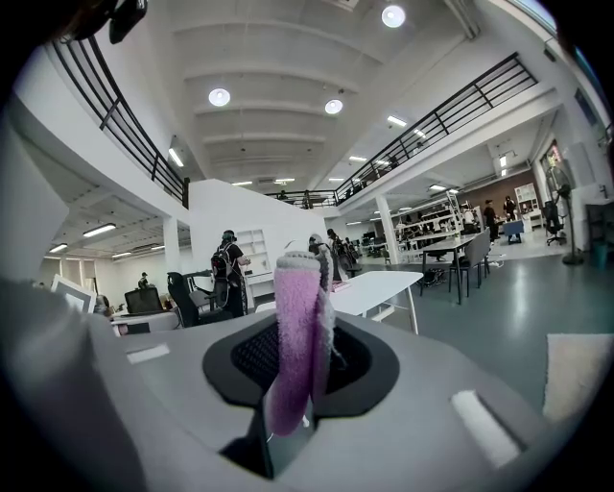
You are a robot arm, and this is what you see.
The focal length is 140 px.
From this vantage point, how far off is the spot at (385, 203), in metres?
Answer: 4.337 m, roughly.
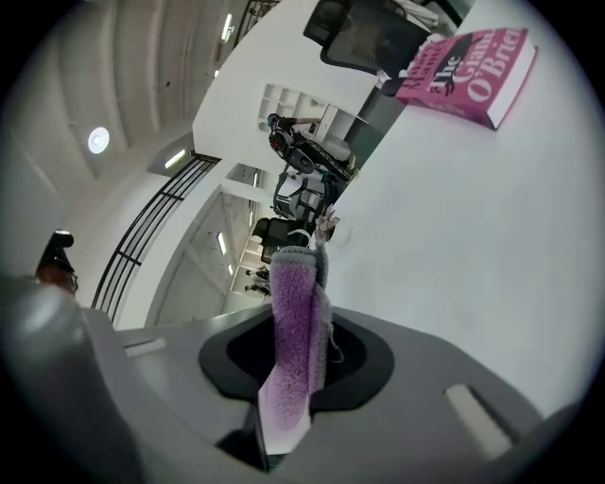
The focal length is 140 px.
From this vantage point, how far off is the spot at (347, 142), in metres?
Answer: 2.643 m, roughly.
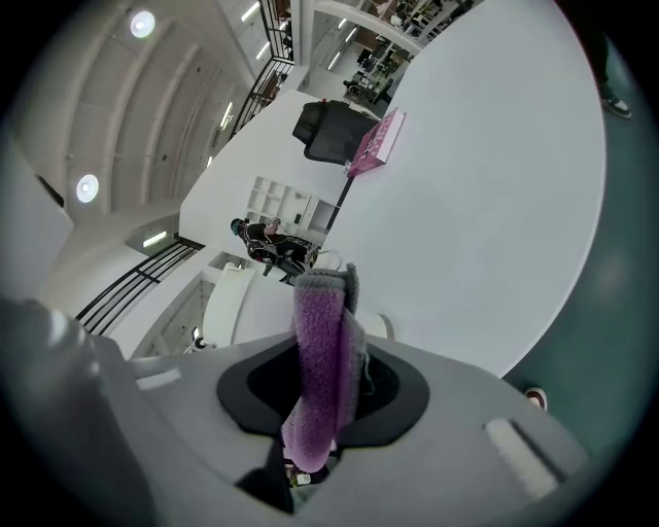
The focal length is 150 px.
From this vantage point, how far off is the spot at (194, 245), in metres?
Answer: 3.304 m, roughly.
